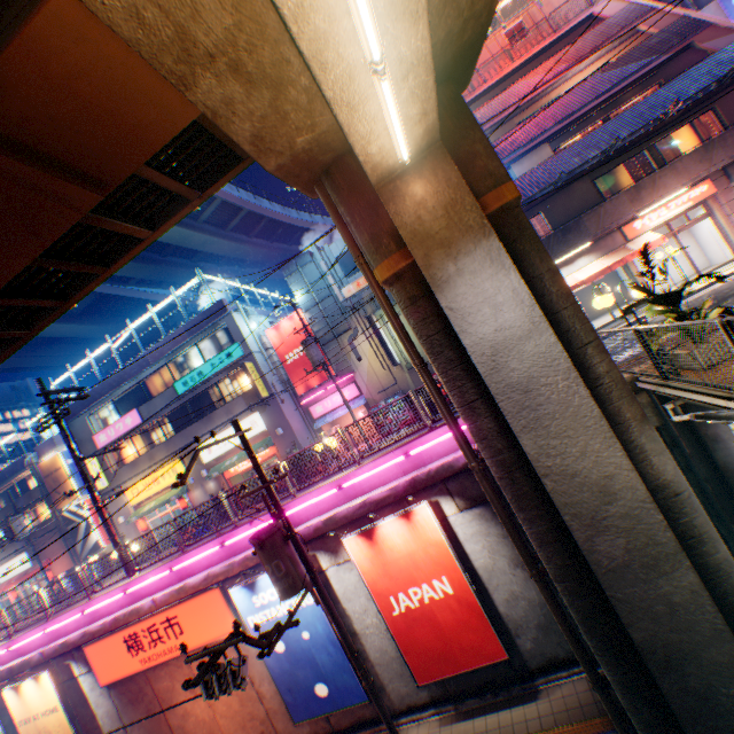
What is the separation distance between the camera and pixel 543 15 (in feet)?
78.0

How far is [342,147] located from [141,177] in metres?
4.39

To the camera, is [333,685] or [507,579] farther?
[333,685]

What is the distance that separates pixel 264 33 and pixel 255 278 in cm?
4600

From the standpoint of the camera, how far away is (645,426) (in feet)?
22.5

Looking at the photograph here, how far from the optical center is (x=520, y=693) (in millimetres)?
9719

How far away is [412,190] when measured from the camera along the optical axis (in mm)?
7238

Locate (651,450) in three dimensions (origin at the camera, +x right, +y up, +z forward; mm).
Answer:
(5309, -1549, 6836)

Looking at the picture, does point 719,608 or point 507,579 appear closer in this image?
point 719,608

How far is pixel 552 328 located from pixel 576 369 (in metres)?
0.91

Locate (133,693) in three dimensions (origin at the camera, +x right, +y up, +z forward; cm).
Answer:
(-843, -1178, 1325)

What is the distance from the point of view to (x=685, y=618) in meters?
6.50

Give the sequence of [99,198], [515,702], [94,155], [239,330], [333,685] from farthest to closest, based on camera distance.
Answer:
[239,330]
[333,685]
[515,702]
[99,198]
[94,155]

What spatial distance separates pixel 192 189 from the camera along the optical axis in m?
9.07

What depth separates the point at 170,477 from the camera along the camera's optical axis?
25.7 m

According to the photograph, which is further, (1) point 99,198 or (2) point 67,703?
(2) point 67,703

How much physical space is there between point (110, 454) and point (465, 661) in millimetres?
27929

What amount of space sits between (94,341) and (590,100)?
2194 inches

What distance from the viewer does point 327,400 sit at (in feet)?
81.4

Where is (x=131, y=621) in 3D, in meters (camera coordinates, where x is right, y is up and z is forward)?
(-8.37, -9.03, 13.04)

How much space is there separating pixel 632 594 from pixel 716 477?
12.5 ft

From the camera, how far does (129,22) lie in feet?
11.5

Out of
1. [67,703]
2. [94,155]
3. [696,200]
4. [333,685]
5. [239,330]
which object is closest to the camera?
[94,155]
